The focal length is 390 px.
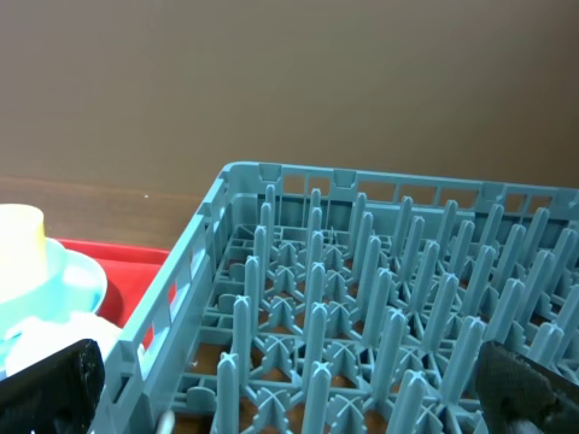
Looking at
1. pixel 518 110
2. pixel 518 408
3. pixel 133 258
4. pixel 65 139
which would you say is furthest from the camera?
pixel 65 139

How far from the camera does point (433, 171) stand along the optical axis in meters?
0.587

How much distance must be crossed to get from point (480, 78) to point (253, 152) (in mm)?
334

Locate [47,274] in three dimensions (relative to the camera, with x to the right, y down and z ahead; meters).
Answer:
(-0.214, 0.051, 0.344)

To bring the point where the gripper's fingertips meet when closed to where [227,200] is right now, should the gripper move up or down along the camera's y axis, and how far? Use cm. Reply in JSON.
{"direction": "up", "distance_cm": 5.4}

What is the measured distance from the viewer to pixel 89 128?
611 mm

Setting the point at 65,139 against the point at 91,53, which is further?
the point at 65,139

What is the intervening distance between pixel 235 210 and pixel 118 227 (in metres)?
0.169

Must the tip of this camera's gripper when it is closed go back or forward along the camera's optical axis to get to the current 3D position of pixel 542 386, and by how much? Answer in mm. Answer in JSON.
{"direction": "back", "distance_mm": 24}

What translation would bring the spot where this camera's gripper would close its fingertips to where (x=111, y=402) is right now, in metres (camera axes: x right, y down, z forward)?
(-0.089, 0.059, 0.101)

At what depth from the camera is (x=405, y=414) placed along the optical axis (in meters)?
0.228

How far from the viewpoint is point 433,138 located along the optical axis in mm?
566

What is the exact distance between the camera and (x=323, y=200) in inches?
19.68

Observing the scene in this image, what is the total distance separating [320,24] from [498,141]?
302 millimetres

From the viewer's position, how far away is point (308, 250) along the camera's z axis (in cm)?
42.8

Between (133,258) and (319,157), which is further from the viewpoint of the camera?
(319,157)

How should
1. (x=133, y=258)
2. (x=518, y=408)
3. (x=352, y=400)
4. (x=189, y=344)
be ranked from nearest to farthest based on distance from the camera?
(x=518, y=408)
(x=352, y=400)
(x=189, y=344)
(x=133, y=258)

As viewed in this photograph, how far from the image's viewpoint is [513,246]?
1.376 ft

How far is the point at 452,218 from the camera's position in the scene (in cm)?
46.8

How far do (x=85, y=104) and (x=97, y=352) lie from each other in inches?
23.79

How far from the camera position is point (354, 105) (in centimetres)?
55.8

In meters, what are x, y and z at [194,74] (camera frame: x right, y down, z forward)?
(-0.136, -0.206, 0.561)

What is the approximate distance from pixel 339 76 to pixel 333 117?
0.187ft

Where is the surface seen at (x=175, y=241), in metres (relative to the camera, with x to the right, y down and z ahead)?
(-0.147, 0.032, 0.504)

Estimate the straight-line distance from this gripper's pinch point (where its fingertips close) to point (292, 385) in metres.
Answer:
0.214

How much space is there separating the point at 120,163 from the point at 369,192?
0.402 m

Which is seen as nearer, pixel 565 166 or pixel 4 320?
pixel 4 320
